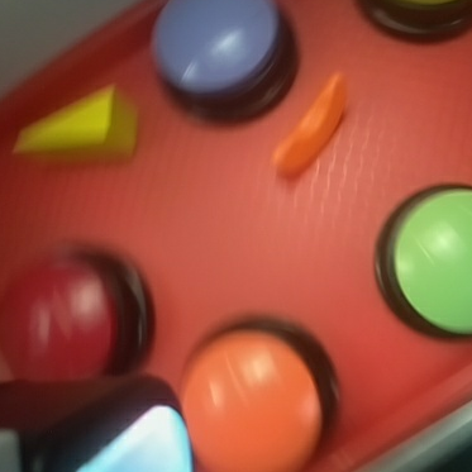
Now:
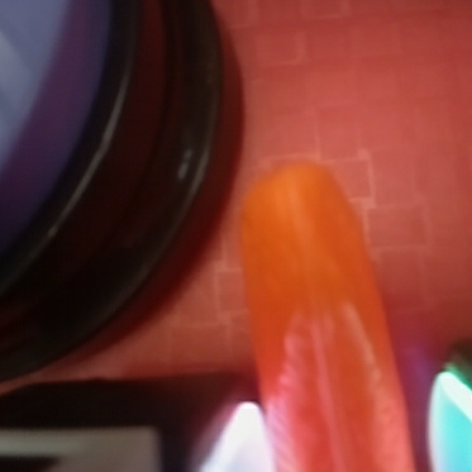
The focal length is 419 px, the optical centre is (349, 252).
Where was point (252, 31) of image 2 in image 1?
[332, 36]
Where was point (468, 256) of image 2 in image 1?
[369, 111]
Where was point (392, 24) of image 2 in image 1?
[371, 46]
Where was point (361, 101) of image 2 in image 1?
[355, 64]
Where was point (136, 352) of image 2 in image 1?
[275, 110]
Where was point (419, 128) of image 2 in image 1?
[368, 75]
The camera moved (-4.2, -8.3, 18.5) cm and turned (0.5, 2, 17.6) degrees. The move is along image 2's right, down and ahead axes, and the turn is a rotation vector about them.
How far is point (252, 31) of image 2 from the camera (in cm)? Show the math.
In image 1: (332, 36)
Lens distortion: too large to triangulate
Estimated depth ≈ 7.3 cm
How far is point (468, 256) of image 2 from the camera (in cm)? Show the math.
In image 1: (369, 111)
Lens distortion: small
With the camera's turn undone = (369, 111) rotated by (-0.5, -2, -17.6) degrees = (312, 118)
Disparity in x = 312 − 468 = -156 px
Pixels from centre = 312 − 349 = -37 px
Depth = (focal length × move right − pixels from centre × move ahead) ÷ disparity = (419 × (-4.2) − (-37) × 18.5) ÷ (-156) = (-1759.8 − (-684.5)) ÷ (-156) = -1075.3 ÷ (-156) = 6.9 cm
